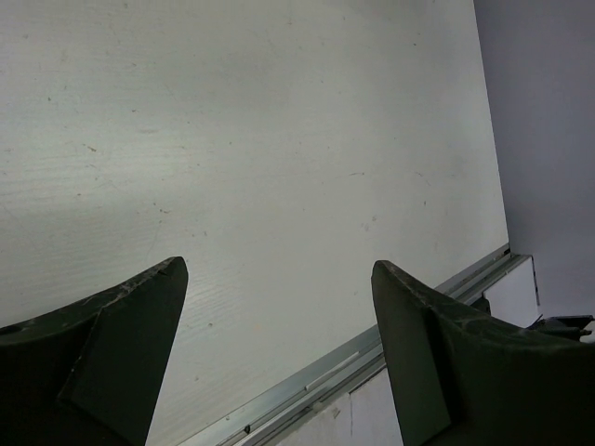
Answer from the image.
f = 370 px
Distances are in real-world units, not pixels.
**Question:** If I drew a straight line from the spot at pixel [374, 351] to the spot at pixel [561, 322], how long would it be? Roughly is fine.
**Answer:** 21 cm

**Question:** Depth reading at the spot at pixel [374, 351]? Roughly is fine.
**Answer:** 38 cm

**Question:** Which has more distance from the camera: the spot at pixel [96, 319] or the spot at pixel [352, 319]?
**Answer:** The spot at pixel [352, 319]

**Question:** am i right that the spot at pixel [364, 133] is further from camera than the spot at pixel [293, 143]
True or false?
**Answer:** True

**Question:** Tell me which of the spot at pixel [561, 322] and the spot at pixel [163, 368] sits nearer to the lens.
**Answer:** The spot at pixel [163, 368]

